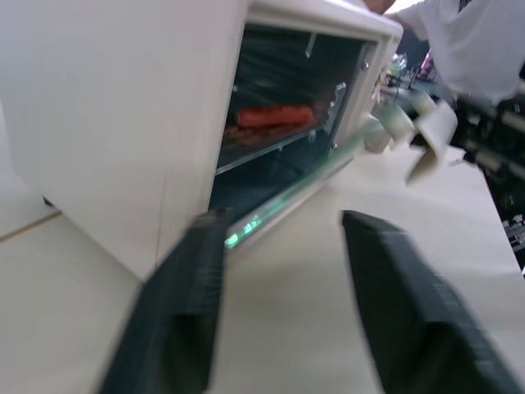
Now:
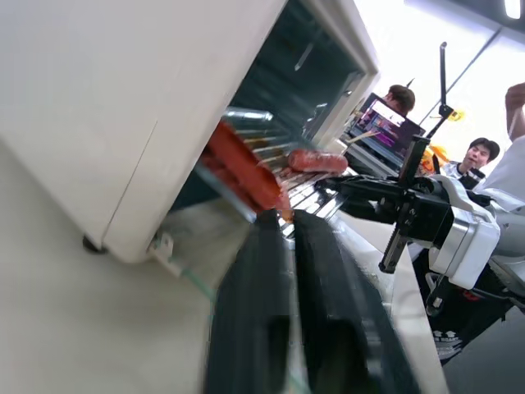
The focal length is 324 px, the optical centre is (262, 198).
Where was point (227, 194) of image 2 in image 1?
moved
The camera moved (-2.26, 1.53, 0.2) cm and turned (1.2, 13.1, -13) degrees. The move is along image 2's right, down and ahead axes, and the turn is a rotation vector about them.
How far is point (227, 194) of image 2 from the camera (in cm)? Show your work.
Same point in image 1: it moved, so can't triangulate
Depth ≈ 20.9 cm
